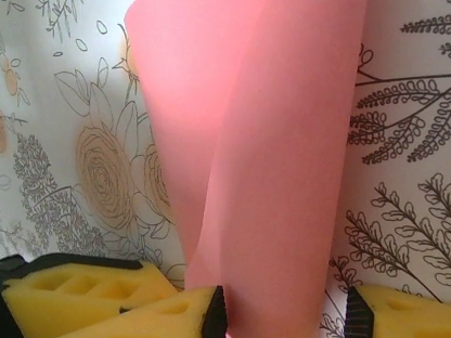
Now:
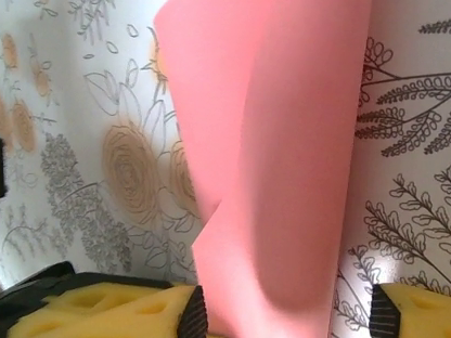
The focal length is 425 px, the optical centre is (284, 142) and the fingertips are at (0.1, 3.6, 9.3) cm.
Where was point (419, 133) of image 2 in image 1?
[401, 140]
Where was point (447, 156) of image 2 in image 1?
[431, 164]
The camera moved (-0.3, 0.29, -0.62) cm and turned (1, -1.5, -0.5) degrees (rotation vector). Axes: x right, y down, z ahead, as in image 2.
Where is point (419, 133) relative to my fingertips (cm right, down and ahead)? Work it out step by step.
Match in image 1: (401, 140)
Lens distortion: small
With the camera's turn undone = (401, 140) rotated by (-1, 1.5, 0.5) degrees = (413, 149)
Disparity in y = 149 - 133 = 16 px
Pixels from centre = 149 - 142 = 7 px
Depth = (focal length * move down - pixels from centre * move ahead) / disparity = (425 * 0.29 - 7 * (-0.62)) / 16 = (123.25 - (-4.34)) / 16 = 127.59 / 16 = 8.0 cm
Right of the camera = (x - centre x) * depth / focal length = (419 - 284) * 8.0 / 425 = 2.5 cm
Down from the camera = (y - centre y) * depth / focal length = (133 - 142) * 8.0 / 425 = -0.2 cm
From the fingertips = (right, down, depth) - fingertips = (2.5, -0.2, 8.0) - (0.1, 3.6, 9.3) = (2.4, -3.8, -1.3) cm
If I closed now, would that point be between the fingertips? no
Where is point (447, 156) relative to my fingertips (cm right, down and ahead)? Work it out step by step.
Match in image 1: (431, 164)
Lens distortion: small
With the camera's turn undone = (431, 164) rotated by (-1, 1.5, 0.5) degrees = (444, 173)
Disparity in y = 173 - 156 = 17 px
Pixels from centre = 173 - 142 = 31 px
Depth = (focal length * move down - pixels from centre * move ahead) / disparity = (425 * 0.29 - 31 * (-0.62)) / 17 = (123.25 - (-19.22)) / 17 = 142.47 / 17 = 8.4 cm
Right of the camera = (x - centre x) * depth / focal length = (447 - 284) * 8.4 / 425 = 3.2 cm
Down from the camera = (y - centre y) * depth / focal length = (156 - 142) * 8.4 / 425 = 0.3 cm
From the fingertips = (right, down, depth) - fingertips = (3.2, 0.3, 8.4) - (0.1, 3.6, 9.3) = (3.1, -3.3, -0.9) cm
If I closed now, would that point be between the fingertips? no
